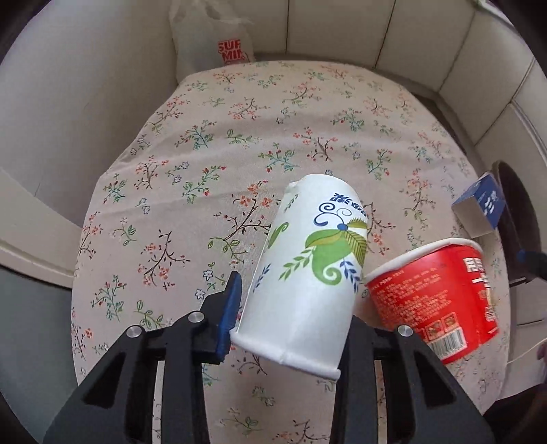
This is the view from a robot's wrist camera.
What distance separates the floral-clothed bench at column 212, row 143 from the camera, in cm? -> 23.9 centimetres
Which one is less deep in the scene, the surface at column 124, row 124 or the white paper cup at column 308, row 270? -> The white paper cup at column 308, row 270
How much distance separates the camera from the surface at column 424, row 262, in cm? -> 11.4 centimetres
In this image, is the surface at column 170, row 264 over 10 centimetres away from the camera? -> Yes
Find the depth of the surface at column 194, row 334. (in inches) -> 2.7 inches
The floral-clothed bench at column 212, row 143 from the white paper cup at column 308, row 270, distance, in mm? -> 219 millimetres
